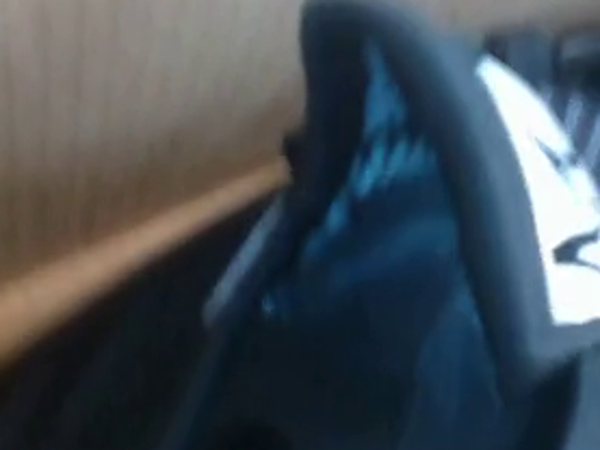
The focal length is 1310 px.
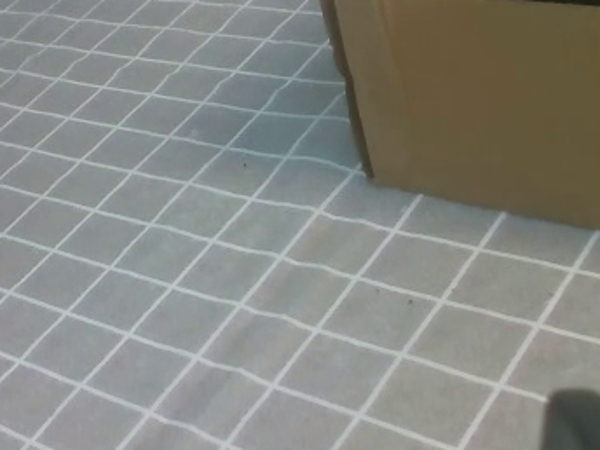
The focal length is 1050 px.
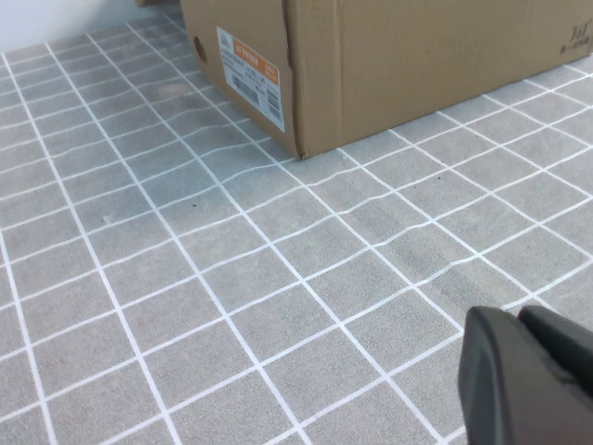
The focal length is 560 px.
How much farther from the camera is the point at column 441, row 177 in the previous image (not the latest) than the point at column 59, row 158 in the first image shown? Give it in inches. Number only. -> 15.0
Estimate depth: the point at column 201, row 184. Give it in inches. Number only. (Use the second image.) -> 25.3
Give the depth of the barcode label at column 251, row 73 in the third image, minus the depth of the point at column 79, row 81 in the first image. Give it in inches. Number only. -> 10.8
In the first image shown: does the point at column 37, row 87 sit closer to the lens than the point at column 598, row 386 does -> no
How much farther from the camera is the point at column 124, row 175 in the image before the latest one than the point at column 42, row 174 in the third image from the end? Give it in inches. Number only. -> 19.1
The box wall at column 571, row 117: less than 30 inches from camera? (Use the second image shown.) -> yes
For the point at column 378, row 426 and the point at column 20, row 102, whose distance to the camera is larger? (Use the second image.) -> point at column 20, row 102
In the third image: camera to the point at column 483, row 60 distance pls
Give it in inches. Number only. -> 17.9
